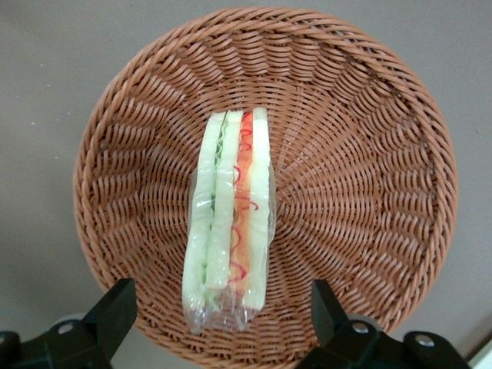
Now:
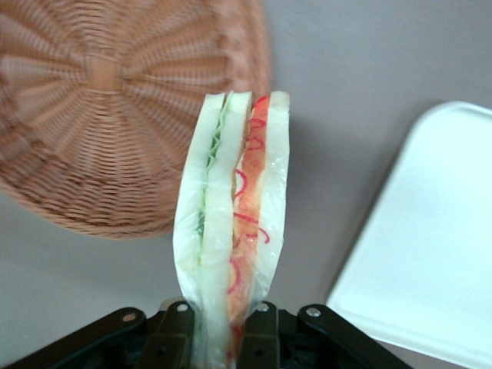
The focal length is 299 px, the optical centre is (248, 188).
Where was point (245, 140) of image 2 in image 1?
moved
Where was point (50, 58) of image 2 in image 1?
hidden
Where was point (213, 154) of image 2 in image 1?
moved
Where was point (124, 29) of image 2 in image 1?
[296, 172]
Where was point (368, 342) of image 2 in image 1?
on the gripper
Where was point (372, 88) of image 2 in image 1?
[480, 285]
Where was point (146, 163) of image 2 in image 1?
hidden
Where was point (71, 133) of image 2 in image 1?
hidden
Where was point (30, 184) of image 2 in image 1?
hidden
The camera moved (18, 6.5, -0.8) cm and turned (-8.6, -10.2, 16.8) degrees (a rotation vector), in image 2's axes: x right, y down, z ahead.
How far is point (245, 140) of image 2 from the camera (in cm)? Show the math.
In image 1: it moved, so can't triangulate
Depth by eye ~ 15.2 cm
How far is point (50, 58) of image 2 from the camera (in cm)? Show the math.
In image 1: hidden, so can't triangulate
Depth by eye ~ 26.9 cm
